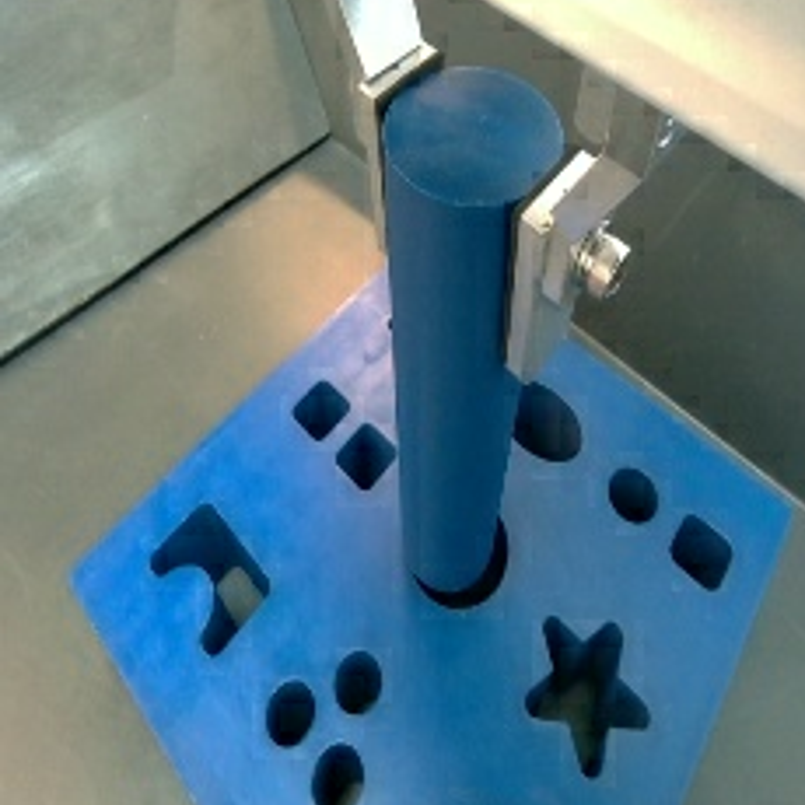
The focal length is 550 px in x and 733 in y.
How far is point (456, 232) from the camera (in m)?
0.107
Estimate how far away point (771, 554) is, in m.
0.235
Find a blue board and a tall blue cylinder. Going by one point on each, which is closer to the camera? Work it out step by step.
Blue board: at (467, 708), depth ≈ 20.6 cm
Tall blue cylinder: at (463, 148), depth ≈ 11.0 cm
Compare the depths: 11.0 < 20.6
Closer to the camera: tall blue cylinder
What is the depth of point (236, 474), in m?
0.256
